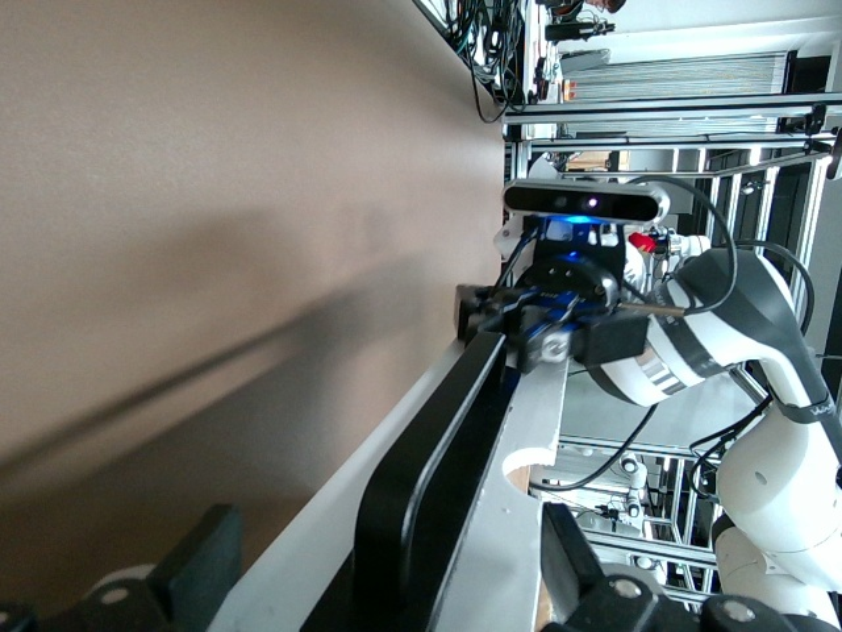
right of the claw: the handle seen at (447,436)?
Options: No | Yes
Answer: Yes
